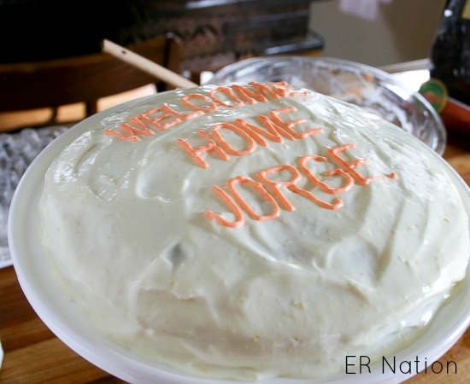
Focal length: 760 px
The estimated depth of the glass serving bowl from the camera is 82.4 centimetres.
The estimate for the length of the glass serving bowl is 24.0 centimetres.
